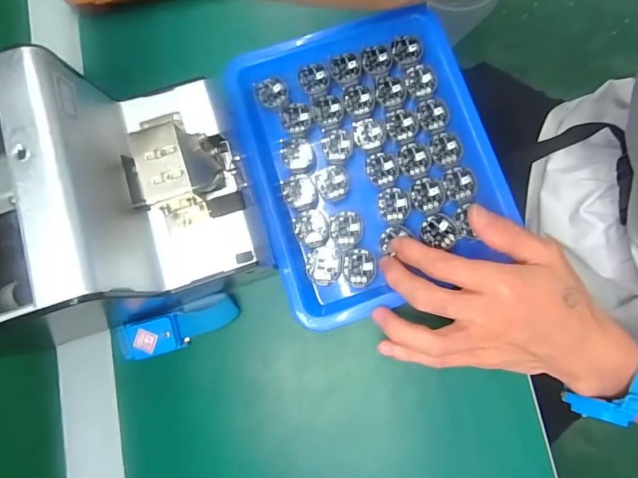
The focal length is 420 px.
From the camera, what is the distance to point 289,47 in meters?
0.319

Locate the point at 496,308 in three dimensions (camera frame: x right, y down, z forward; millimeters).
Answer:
(109, 43, 250)

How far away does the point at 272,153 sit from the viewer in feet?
1.048

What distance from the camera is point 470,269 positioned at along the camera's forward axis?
257 millimetres

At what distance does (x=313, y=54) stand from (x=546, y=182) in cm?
31.3

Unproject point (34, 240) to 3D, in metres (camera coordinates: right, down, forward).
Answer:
(-0.118, 0.000, 0.191)

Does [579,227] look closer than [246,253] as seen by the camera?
No

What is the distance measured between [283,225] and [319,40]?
0.147 m

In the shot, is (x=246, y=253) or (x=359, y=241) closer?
(x=246, y=253)

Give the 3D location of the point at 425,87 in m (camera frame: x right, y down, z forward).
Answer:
(0.084, -0.119, 0.313)

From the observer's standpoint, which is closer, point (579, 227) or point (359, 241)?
point (359, 241)

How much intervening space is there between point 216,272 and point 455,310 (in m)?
0.146

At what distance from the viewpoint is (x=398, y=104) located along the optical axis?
316mm

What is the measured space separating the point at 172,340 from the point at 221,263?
0.330ft

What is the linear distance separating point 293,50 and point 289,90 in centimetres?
3.1

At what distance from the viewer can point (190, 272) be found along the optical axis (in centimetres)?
24.9

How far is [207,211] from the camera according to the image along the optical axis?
9.94 inches

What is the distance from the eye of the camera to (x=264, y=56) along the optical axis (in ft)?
1.053

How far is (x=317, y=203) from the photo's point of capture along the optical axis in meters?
0.316

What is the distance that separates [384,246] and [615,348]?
0.167 meters

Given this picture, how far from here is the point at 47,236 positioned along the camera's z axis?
19.0 cm

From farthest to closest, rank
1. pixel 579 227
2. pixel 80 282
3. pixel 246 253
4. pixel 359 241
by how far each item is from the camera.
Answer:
pixel 579 227
pixel 359 241
pixel 246 253
pixel 80 282

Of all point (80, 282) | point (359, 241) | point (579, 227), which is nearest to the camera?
point (80, 282)
